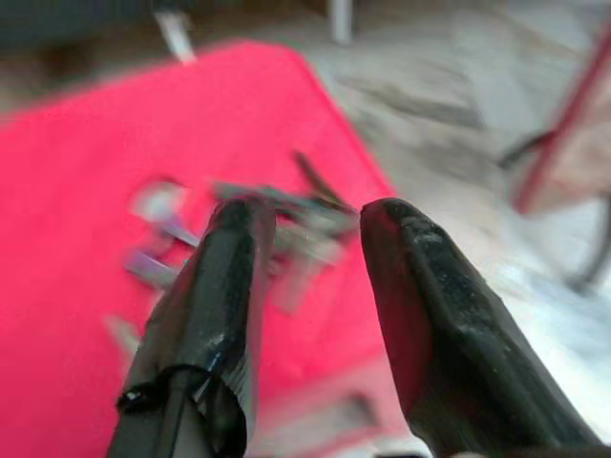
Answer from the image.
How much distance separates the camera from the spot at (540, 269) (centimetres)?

About 63.7 centimetres.

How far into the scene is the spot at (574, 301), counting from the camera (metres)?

Looks like 0.601 metres.

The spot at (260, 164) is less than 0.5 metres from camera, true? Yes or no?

yes

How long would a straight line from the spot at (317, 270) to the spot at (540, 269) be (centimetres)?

60.0 centimetres or so.

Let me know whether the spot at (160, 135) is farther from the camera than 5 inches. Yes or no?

yes

